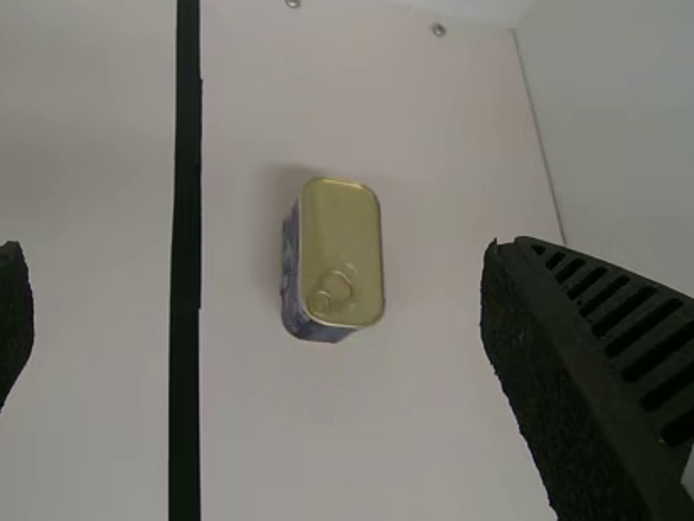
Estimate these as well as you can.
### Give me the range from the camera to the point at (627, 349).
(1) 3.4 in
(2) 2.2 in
1

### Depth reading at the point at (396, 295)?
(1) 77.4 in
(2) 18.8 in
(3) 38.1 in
2

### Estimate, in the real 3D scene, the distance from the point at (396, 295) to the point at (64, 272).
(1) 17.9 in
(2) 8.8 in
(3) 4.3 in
2

